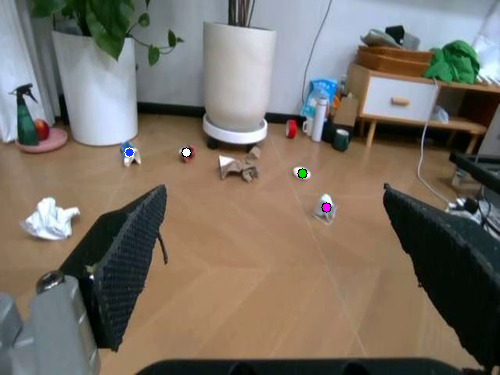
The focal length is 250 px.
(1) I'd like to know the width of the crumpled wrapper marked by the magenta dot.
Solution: 8 cm
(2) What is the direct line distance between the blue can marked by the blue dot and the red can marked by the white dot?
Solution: 28 cm
